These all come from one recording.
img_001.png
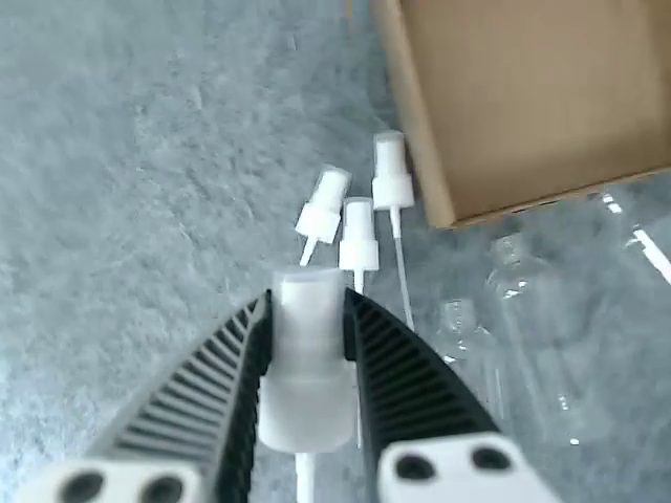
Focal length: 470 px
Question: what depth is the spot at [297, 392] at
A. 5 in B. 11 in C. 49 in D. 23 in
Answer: A. 5 in

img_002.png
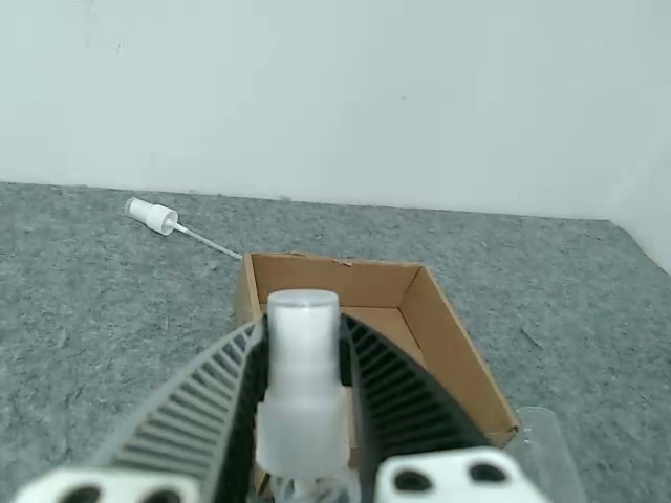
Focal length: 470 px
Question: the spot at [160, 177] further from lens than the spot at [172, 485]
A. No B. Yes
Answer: B. Yes

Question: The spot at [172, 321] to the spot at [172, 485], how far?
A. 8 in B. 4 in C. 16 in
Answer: C. 16 in

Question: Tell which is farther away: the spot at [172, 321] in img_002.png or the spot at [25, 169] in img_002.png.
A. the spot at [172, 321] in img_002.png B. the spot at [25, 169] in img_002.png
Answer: B. the spot at [25, 169] in img_002.png

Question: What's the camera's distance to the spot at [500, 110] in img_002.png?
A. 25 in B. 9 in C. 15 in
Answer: A. 25 in

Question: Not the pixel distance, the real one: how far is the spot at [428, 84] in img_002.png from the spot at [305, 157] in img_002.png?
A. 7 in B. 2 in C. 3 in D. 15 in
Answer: A. 7 in

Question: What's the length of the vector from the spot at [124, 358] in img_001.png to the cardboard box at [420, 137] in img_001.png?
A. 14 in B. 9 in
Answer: B. 9 in

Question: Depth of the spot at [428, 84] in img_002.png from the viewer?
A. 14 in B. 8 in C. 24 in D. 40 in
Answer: C. 24 in

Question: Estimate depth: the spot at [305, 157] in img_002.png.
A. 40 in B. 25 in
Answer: B. 25 in

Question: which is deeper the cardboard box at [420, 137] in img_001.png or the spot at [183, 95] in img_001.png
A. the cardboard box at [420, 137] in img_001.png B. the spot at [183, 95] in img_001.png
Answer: B. the spot at [183, 95] in img_001.png

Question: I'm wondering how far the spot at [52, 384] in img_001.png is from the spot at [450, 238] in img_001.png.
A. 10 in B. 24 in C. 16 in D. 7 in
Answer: A. 10 in

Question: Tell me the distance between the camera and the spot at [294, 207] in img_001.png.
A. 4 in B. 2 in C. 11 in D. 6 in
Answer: C. 11 in

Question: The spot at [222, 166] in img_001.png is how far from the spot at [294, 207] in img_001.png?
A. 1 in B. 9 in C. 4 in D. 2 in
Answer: D. 2 in

